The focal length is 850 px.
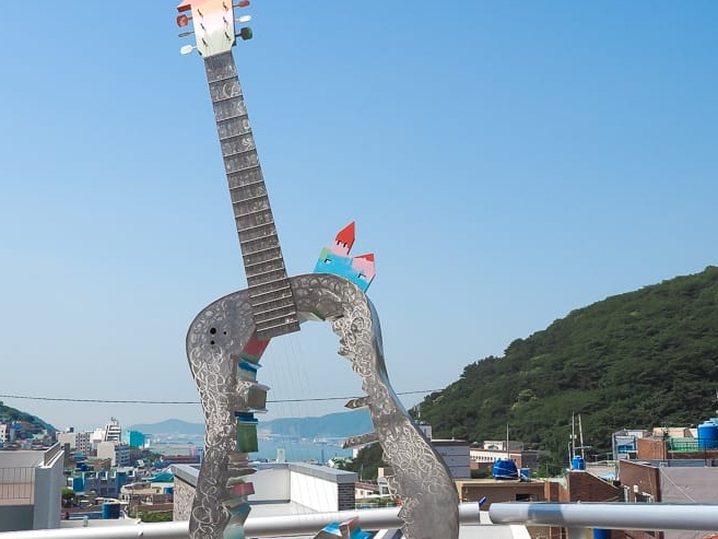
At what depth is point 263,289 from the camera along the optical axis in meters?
3.99

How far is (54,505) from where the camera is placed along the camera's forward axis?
19.7 metres

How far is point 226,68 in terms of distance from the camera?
4.13 meters

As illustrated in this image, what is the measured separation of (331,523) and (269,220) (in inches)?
55.5

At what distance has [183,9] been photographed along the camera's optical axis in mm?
4245

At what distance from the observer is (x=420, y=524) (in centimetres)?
355

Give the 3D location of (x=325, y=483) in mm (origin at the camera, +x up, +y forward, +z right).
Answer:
(-3954, 15623, -627)

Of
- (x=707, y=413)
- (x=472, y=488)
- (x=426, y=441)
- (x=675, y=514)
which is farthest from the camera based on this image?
(x=707, y=413)

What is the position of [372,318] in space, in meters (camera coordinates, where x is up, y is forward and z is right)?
(-0.22, 3.82, 0.06)

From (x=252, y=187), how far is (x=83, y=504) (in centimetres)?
7688

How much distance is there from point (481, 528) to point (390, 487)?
3906 millimetres

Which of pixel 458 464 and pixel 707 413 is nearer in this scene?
pixel 458 464

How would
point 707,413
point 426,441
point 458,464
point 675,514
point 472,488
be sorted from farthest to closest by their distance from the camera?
point 707,413, point 458,464, point 472,488, point 426,441, point 675,514

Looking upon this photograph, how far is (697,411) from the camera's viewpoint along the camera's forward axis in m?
75.3

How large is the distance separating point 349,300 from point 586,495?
1122 inches

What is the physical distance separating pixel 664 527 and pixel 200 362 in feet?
6.97

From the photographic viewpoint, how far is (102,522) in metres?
19.9

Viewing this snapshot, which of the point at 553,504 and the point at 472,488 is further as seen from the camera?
the point at 472,488

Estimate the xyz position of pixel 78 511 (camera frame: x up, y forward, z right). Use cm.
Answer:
(-1400, 4858, -1629)

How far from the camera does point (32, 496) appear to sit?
1961cm

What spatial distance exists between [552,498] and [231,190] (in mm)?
32183

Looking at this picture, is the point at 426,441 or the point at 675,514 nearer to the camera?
the point at 675,514

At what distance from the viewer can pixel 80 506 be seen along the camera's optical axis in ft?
223
